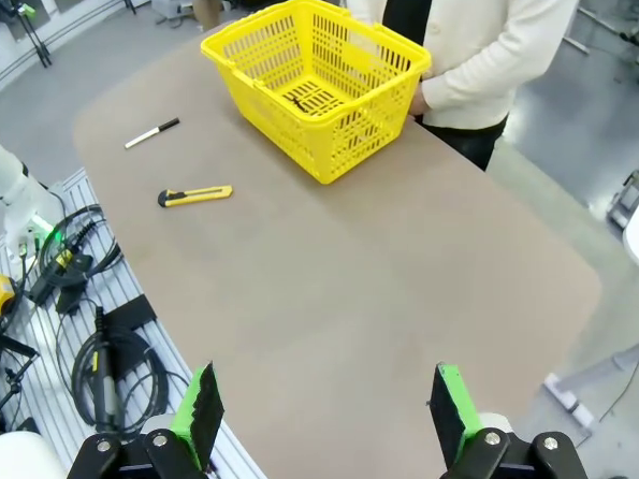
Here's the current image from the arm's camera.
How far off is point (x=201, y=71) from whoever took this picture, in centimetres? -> 90.7 cm
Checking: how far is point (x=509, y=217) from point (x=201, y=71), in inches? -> 31.3 in
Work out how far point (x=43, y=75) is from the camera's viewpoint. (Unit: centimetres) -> 284.4 cm
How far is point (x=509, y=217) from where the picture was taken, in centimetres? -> 61.1 cm
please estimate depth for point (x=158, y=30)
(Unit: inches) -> 112.2 in
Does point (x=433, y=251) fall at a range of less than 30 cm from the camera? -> no
